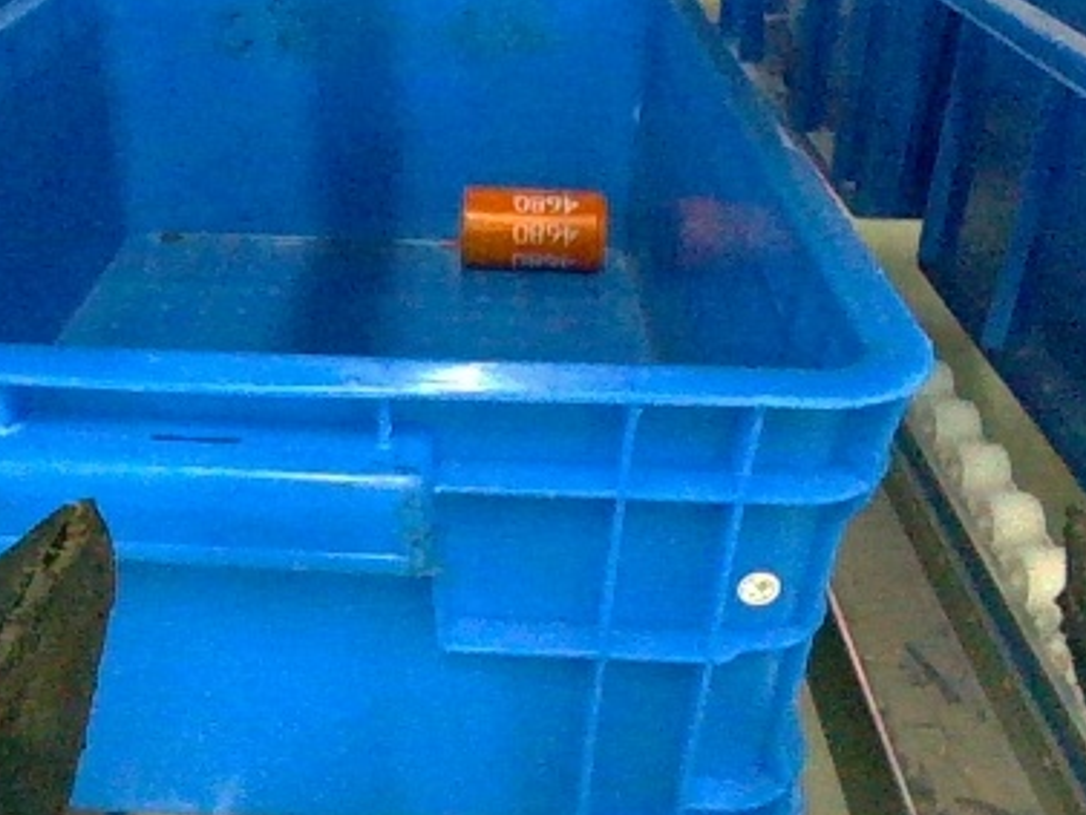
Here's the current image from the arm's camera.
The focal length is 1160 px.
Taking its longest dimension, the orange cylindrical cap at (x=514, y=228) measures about 0.078 m.
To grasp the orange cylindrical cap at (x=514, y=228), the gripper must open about 0.043 m.
